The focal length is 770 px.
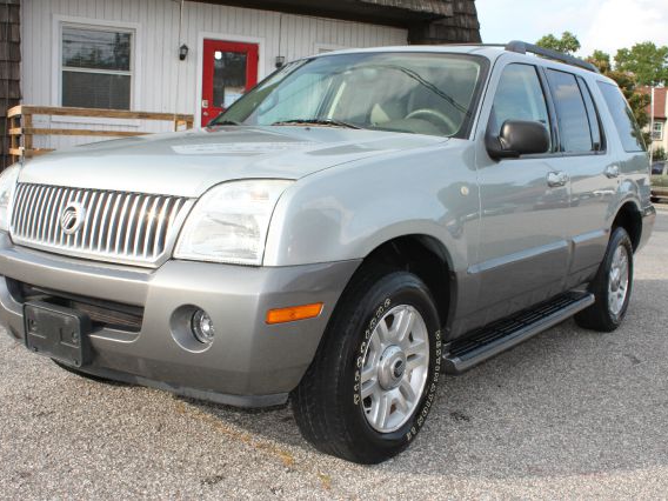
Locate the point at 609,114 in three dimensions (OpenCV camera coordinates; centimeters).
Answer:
(193, -95, 536)

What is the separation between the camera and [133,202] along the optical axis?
272 cm

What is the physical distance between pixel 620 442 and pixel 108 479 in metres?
2.16

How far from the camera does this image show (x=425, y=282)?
3486 mm

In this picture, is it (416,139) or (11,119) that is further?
(11,119)

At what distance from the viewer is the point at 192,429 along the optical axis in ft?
10.9

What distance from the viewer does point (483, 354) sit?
3534mm

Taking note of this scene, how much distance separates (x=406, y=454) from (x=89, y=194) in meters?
1.63

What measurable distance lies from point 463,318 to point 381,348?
66 cm

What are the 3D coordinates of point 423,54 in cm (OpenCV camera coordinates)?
(49, -106, 414)

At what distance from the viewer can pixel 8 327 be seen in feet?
9.97

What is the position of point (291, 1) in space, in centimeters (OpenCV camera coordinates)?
(-61, -356, 1097)

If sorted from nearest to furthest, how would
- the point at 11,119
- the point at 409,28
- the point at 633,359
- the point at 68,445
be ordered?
1. the point at 68,445
2. the point at 633,359
3. the point at 11,119
4. the point at 409,28

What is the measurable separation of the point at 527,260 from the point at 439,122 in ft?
2.84

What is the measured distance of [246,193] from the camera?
2.60 m

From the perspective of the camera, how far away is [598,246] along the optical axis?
16.3 ft

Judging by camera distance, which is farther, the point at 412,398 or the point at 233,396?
the point at 412,398

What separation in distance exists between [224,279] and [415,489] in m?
1.09

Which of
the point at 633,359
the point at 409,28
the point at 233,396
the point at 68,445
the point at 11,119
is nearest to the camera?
the point at 233,396

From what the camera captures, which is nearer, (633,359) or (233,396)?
(233,396)

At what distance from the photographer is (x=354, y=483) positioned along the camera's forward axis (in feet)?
9.39

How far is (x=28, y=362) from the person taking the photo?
13.7ft

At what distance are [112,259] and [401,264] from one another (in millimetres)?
1235
